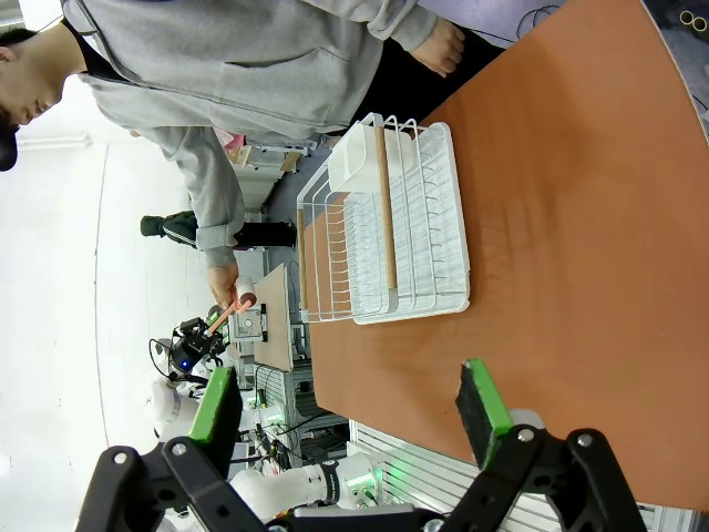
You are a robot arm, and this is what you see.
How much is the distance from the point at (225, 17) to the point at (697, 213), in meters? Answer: Roughly 0.666 meters.
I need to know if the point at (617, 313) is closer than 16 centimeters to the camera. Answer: no
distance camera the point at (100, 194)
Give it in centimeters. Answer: It's about 324.9 centimeters away.
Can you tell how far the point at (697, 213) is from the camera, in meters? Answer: I'd say 0.279 meters.
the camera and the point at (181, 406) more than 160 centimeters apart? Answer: no
